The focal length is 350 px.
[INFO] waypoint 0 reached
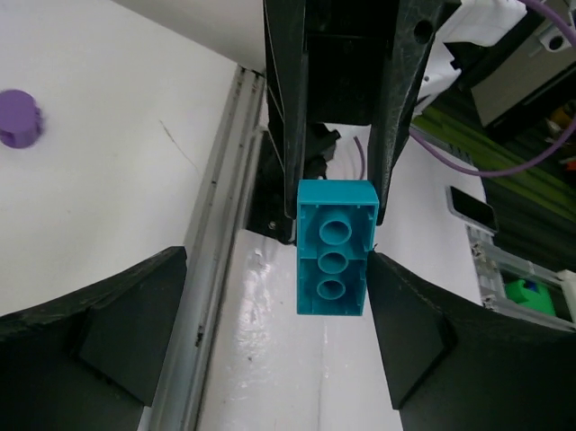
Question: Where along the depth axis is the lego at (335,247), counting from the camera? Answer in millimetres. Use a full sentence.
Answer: In camera coordinates, the lego at (335,247) has a depth of 147 mm.

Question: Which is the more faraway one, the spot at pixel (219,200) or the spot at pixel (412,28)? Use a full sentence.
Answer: Of the spot at pixel (219,200) and the spot at pixel (412,28), the one with the larger depth is the spot at pixel (219,200).

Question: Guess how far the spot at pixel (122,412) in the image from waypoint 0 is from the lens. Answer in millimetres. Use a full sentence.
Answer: The spot at pixel (122,412) in the image from waypoint 0 sits 98 mm from the camera.

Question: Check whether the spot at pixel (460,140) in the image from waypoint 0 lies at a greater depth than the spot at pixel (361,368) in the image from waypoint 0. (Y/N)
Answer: Y

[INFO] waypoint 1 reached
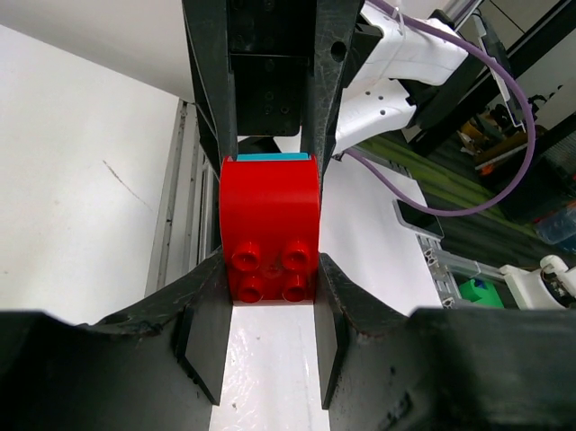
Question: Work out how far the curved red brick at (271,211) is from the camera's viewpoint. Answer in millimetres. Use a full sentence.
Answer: The distance between the lens and the curved red brick at (271,211) is 112 mm.

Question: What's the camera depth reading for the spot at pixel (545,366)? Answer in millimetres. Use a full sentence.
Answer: The distance from the camera to the spot at pixel (545,366) is 30 mm.

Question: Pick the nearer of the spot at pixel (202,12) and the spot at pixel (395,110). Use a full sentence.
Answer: Depth-wise, of the spot at pixel (202,12) and the spot at pixel (395,110), the nearer is the spot at pixel (202,12).

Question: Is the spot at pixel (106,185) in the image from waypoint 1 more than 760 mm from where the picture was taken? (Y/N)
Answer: N

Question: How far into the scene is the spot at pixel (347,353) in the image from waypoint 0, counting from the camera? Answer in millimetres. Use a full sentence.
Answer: By my estimate, the spot at pixel (347,353) in the image from waypoint 0 is 498 mm from the camera.

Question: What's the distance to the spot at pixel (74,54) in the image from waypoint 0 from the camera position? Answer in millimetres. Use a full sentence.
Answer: The camera sees the spot at pixel (74,54) in the image from waypoint 0 at a depth of 510 mm.

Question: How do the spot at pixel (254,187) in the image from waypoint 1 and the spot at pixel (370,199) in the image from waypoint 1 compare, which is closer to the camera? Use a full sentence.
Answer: Checking the spot at pixel (254,187) in the image from waypoint 1 against the spot at pixel (370,199) in the image from waypoint 1, the one with less depth is the spot at pixel (254,187) in the image from waypoint 1.

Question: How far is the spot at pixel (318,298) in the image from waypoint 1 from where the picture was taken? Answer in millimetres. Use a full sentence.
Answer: The z-distance from the camera to the spot at pixel (318,298) in the image from waypoint 1 is 98 mm.

